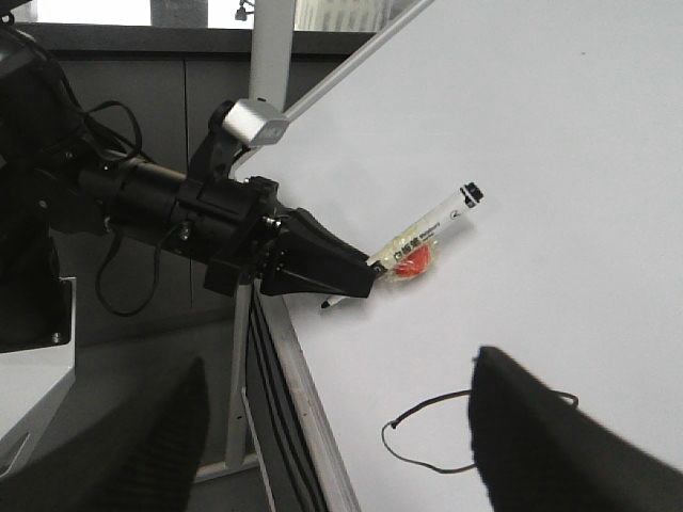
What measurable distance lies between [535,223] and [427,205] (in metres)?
0.088

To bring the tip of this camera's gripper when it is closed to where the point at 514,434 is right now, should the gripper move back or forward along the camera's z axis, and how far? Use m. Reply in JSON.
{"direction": "back", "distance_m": 0.028}

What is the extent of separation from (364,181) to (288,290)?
0.145 metres

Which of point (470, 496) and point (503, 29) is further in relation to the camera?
point (503, 29)

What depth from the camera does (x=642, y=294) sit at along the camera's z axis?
0.934ft

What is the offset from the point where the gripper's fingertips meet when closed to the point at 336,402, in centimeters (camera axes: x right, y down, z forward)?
(-0.7, 7.7, 24.4)

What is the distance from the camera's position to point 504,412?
0.094 m

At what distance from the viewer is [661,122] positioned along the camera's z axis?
12.87 inches

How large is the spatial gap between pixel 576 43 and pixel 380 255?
0.223m

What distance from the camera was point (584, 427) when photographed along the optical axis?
0.261ft

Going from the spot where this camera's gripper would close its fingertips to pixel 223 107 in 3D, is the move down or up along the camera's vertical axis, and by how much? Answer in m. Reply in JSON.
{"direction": "up", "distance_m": 0.119}

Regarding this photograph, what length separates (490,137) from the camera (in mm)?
402

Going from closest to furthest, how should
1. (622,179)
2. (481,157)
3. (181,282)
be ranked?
(622,179), (481,157), (181,282)

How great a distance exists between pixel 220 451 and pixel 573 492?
4.016ft

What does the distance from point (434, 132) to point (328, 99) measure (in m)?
0.158

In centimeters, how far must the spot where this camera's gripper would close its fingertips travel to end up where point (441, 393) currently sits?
22.2

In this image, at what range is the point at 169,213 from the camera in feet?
1.126

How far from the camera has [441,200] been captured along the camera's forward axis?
15.68 inches

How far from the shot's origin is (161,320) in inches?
54.56

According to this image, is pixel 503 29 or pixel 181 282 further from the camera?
pixel 181 282

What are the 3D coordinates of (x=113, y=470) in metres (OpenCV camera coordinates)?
(-0.030, 0.030, 0.069)

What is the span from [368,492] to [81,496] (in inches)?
11.24

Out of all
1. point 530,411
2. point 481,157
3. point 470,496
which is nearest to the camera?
point 530,411

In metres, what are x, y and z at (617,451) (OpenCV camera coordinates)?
(0.038, 0.029, 0.073)

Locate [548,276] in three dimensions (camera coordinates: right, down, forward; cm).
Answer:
(12.3, 2.0, 32.0)

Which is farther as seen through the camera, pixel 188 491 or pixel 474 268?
pixel 474 268

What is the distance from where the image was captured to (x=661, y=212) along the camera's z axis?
30.0 cm
